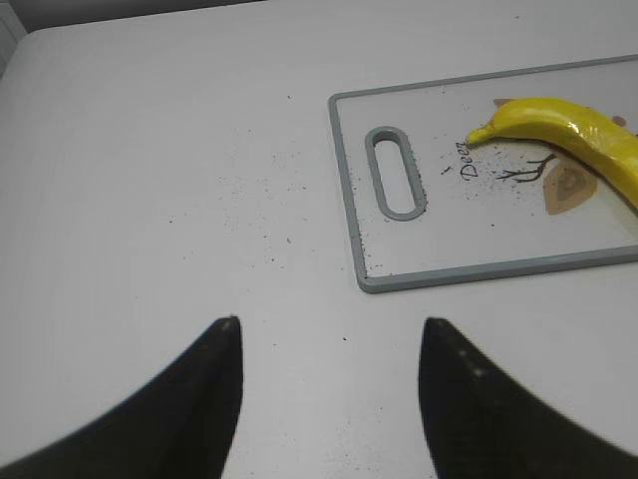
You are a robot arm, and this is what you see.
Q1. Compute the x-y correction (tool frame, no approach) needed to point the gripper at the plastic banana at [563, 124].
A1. 7.8 inches right, then 0.3 inches up

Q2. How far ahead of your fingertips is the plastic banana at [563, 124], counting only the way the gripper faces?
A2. 12.4 inches

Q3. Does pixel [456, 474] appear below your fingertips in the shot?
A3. yes

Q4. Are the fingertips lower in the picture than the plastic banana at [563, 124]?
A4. yes

